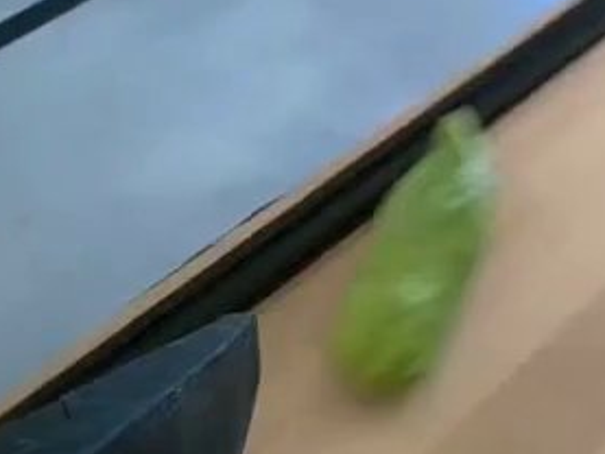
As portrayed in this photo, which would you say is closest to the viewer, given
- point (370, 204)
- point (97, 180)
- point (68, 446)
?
point (68, 446)

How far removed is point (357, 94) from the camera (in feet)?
4.969

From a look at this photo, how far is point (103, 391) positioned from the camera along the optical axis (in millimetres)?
81

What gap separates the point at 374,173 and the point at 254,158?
1.148m

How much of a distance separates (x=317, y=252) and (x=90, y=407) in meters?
0.256

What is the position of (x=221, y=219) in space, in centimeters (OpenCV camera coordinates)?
(-14.6, -1.4, 141.3)

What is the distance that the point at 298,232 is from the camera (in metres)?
0.327

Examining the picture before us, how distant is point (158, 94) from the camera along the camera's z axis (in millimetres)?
1594

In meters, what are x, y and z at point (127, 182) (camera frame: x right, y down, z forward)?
(-0.335, -0.089, 1.488)

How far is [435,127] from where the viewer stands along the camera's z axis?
1.125ft

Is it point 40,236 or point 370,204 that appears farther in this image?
point 40,236

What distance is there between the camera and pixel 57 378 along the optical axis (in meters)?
0.314

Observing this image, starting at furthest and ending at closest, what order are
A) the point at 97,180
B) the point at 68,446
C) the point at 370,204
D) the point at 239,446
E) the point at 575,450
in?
the point at 97,180 > the point at 370,204 > the point at 575,450 > the point at 239,446 > the point at 68,446

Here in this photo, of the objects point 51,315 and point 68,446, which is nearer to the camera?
point 68,446

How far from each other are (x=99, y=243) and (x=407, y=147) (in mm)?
1167

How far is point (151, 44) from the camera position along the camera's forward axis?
1672 mm

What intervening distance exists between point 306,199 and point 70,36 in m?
1.544

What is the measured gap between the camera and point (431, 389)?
296mm

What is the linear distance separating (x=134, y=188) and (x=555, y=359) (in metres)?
1.269

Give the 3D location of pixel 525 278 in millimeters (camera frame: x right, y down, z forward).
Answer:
(103, 24, 313)

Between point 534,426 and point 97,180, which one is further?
point 97,180

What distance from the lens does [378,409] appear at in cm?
29.6

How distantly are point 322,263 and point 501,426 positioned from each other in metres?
0.110
